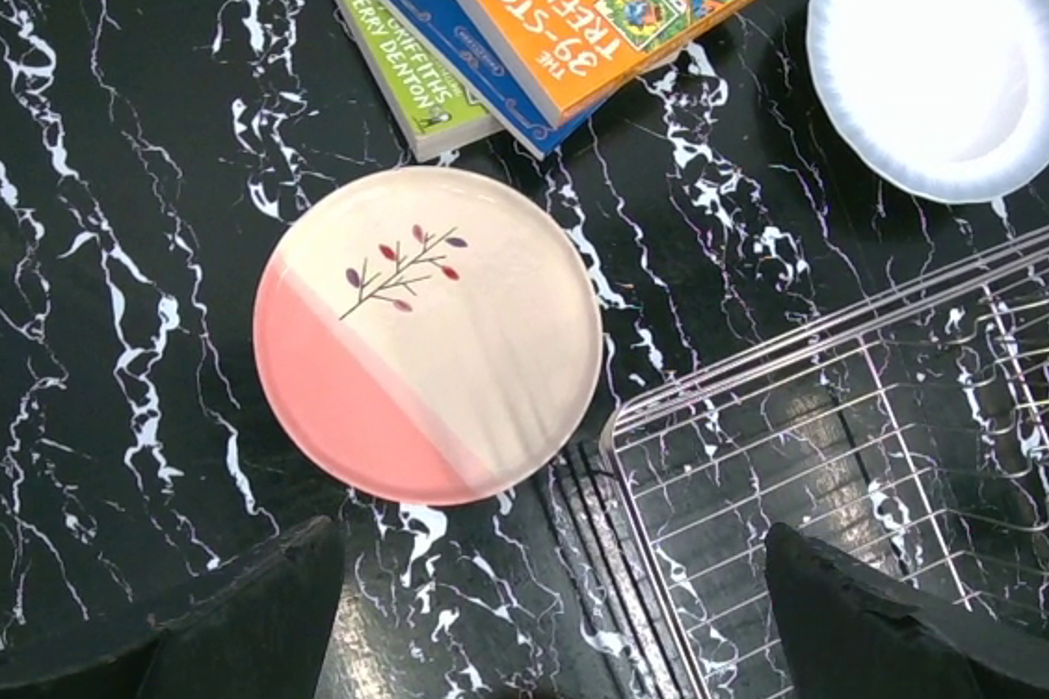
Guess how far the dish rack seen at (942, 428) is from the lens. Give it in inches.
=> Roughly 20.3 in from the viewpoint.
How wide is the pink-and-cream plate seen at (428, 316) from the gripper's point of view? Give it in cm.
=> My estimate is 20.7 cm.
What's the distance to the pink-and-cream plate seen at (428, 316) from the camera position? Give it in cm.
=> Its depth is about 44.8 cm.
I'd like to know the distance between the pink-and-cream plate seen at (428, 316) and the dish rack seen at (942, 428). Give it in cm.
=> About 36.7 cm apart.
